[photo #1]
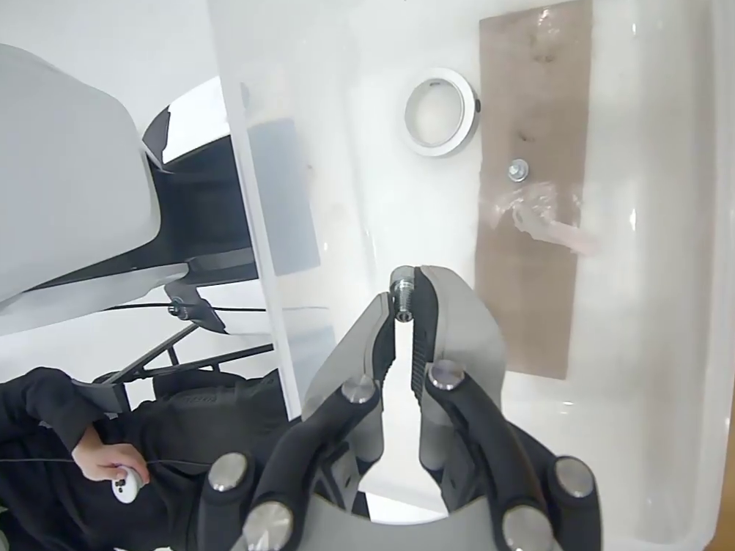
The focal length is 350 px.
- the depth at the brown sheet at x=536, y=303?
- 225 millimeters.
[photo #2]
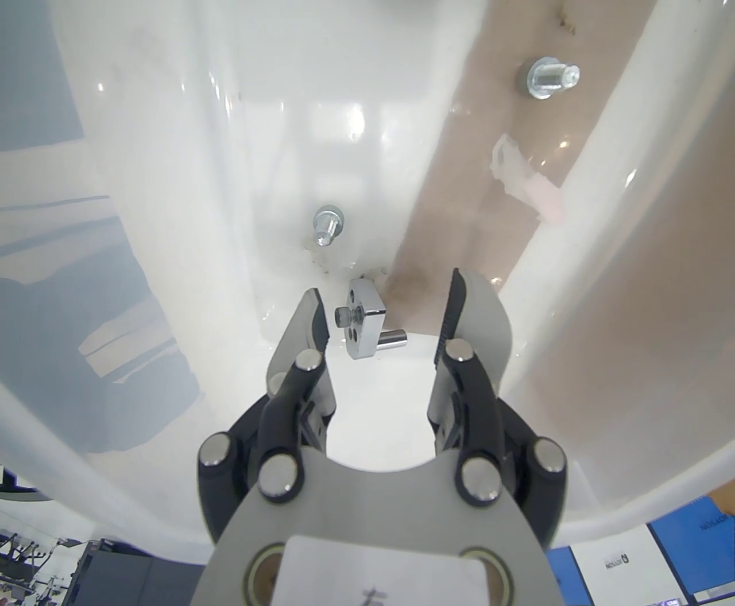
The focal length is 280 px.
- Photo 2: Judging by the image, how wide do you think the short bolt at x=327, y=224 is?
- 13 millimeters.
